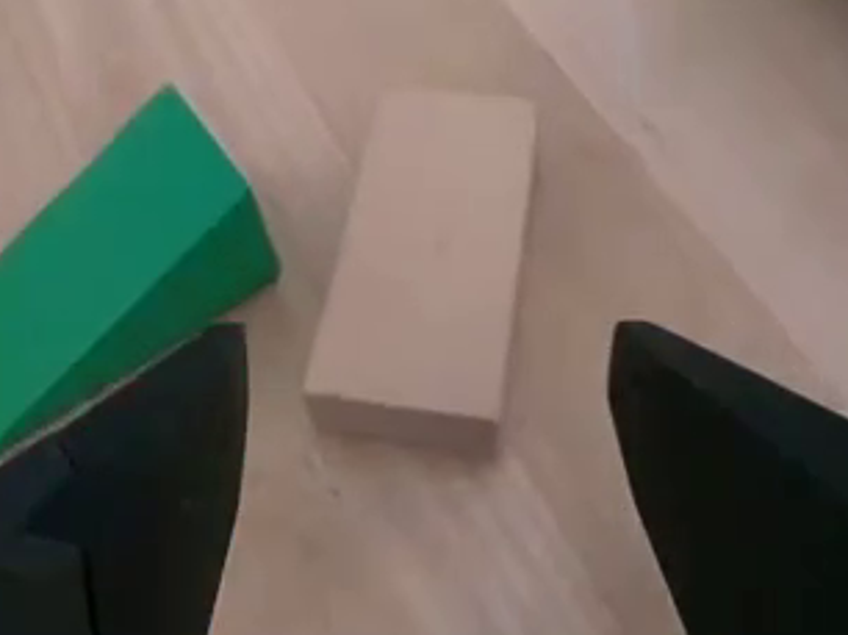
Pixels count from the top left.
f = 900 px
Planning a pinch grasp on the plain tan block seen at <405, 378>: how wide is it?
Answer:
The physical width of the plain tan block seen at <405, 378> comes out to 2.8 cm.
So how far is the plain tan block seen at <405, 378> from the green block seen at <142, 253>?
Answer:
The distance separating the plain tan block seen at <405, 378> and the green block seen at <142, 253> is roughly 4.7 cm.
